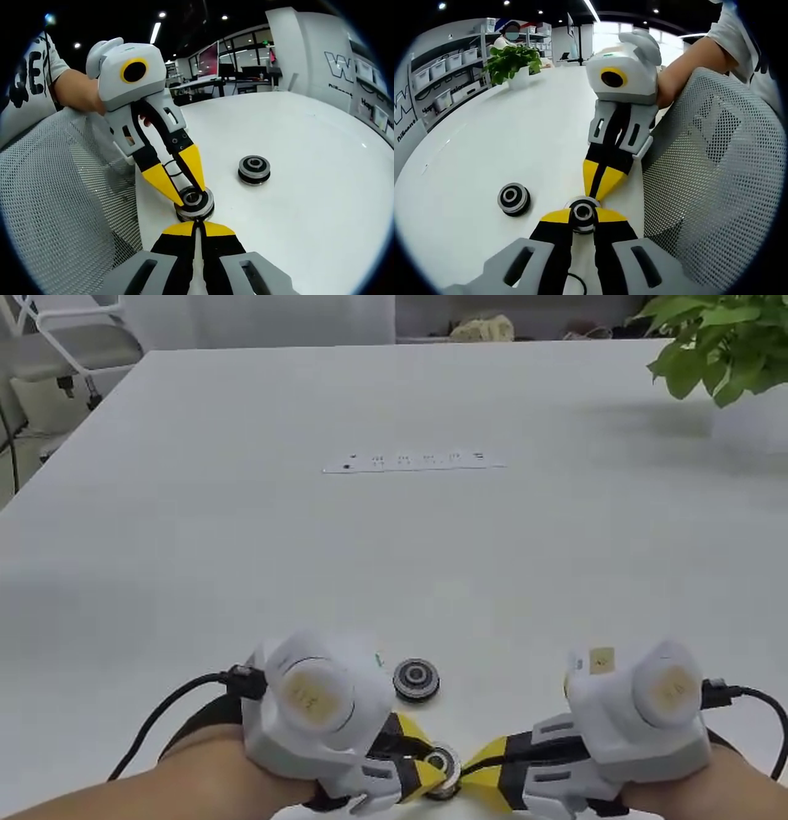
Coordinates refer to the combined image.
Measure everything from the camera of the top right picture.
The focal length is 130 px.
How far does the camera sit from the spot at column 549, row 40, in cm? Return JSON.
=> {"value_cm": 300.9}
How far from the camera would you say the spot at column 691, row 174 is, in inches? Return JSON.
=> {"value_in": 4.9}
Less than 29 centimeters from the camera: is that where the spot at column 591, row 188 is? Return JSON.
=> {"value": true}
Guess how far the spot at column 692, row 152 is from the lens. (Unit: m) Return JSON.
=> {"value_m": 0.134}
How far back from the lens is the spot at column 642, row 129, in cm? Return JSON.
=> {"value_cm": 13.1}
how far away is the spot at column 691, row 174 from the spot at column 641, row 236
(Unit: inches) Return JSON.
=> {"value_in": 3.8}
